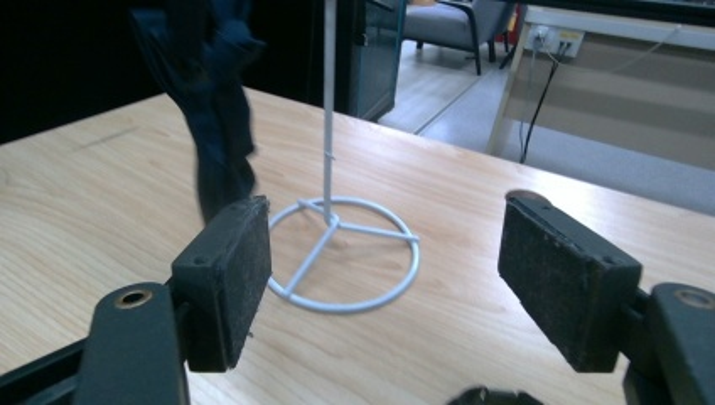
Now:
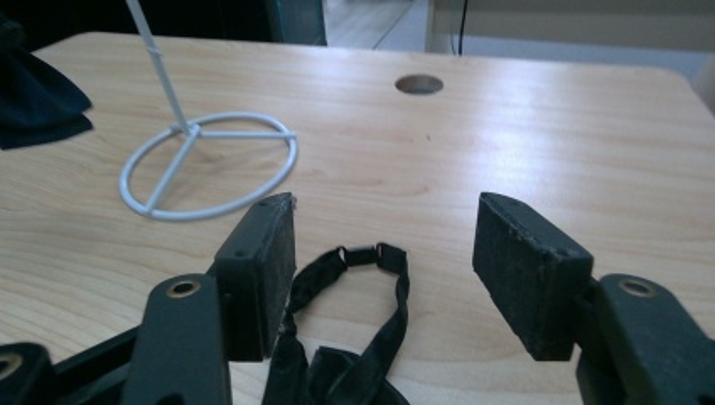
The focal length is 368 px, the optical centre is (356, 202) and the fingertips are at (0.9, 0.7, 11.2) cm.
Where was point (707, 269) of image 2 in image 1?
out of view
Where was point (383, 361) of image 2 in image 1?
out of view
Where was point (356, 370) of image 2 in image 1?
out of view
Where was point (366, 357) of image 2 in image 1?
out of view
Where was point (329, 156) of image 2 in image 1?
[450, 268]
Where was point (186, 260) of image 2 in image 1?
[322, 358]
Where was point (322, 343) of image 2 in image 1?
out of view
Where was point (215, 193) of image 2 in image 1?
[343, 285]
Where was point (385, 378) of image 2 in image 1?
out of view
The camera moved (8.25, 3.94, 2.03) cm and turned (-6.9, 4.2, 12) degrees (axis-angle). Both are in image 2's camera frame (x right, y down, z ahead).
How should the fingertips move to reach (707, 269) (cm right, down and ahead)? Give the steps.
Match in image 1: out of view, so can't triangulate
Depth by eye ≈ 19.9 cm
Right of the camera = (x - centre x) × depth / focal length = (707 - 356) × 19.9 / 368 = 19.0 cm
Down from the camera = (y - centre y) × depth / focal length = (269 - 202) × 19.9 / 368 = 3.6 cm
Offset = (right, down, depth) - fingertips = (19.0, 3.6, 19.9) - (0.9, 0.7, 11.2) = (18.1, 2.9, 8.7) cm
Between the fingers? no
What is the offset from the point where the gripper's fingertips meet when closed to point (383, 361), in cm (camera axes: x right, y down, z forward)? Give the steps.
Match in image 1: out of view, so can't triangulate
Depth by eye ≈ 15.7 cm
Right of the camera = (x - centre x) × depth / focal length = (383 - 356) × 15.7 / 368 = 1.2 cm
Down from the camera = (y - centre y) × depth / focal length = (361 - 202) × 15.7 / 368 = 6.8 cm
Offset = (right, down, depth) - fingertips = (1.2, 6.8, 15.7) - (0.9, 0.7, 11.2) = (0.3, 6.1, 4.5) cm
Between the fingers? no
